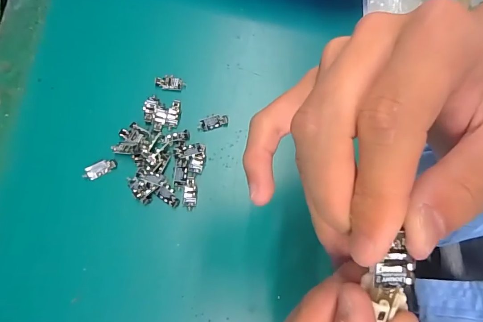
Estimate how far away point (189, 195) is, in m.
0.280
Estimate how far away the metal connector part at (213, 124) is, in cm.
30.2
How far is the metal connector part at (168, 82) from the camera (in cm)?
30.9
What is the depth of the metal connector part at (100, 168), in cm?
28.4
